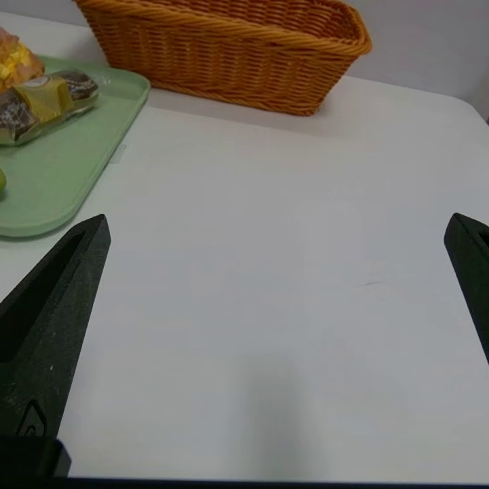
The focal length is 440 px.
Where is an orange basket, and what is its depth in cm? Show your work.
Pixel: (257, 53)
Endpoints: (106, 57), (357, 57)
Size in the image = 357 - 106 = 251 px
True size ≈ 24.8 cm
Distance from the camera = focal length × true size / size in the image = 440 × 24.8 / 251 = 43.5 cm
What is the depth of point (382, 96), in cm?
56.2
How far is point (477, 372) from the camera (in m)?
0.246
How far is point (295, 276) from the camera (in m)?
0.283
